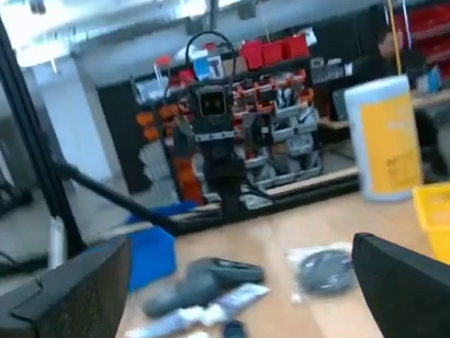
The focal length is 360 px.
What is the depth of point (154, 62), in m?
3.618
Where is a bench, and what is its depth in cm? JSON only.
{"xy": [315, 318], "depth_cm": 40.5}
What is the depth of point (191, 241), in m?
0.738
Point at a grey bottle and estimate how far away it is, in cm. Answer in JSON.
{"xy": [207, 281], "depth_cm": 47.8}
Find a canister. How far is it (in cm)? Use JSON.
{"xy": [386, 136], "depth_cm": 61.8}
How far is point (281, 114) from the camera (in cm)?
208.6
